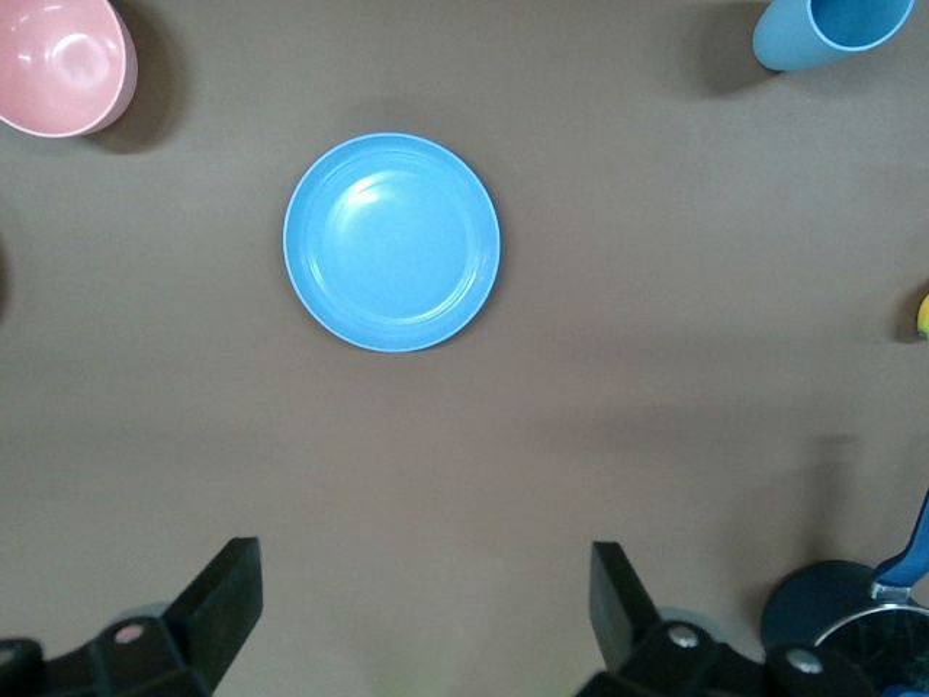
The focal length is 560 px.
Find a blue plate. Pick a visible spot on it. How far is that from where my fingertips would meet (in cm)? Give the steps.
Where the fingertips would meet: pixel (431, 555), depth ≈ 16.4 cm
Blue plate: pixel (394, 241), depth ≈ 53.0 cm
Forward = object depth - fingertip depth = 53.0 - 16.4 = 36.6 cm
Right of the fingertips ≈ -5.9 cm
Down from the fingertips ≈ -16.3 cm
Distance = √(forward² + right² + down²) = √(36.6² + (-5.9)² + (-16.3)²) = 40.5 cm
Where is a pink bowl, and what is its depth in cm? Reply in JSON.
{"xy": [58, 60], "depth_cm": 49.0}
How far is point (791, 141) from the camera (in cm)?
51.7
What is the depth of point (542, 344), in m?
0.558
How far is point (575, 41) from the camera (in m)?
0.498
